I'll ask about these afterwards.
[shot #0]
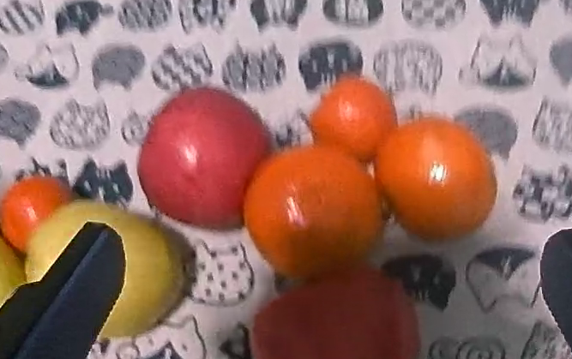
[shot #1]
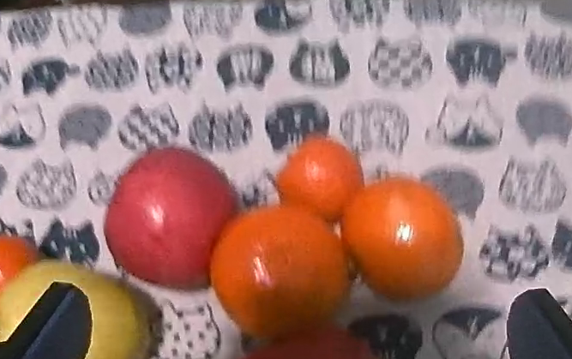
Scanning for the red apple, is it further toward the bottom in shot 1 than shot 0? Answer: yes
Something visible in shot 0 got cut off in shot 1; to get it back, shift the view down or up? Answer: down
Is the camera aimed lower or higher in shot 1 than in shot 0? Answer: higher
